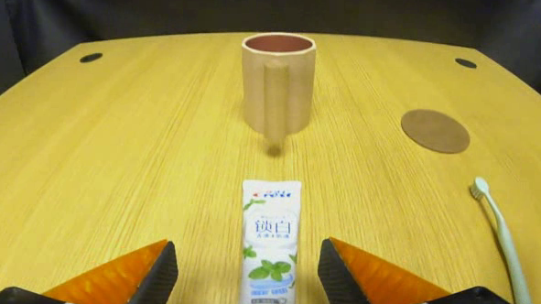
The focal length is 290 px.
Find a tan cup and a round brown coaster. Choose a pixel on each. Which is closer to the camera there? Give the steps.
Tan cup: at (277, 82), depth ≈ 24.5 cm
Round brown coaster: at (435, 131), depth ≈ 29.9 cm
Compare the depths: 24.5 < 29.9
Closer: tan cup
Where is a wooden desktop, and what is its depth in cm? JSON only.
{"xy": [110, 160], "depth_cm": 27.0}
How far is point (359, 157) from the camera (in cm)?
27.0
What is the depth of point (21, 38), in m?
0.598
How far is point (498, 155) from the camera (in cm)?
25.5
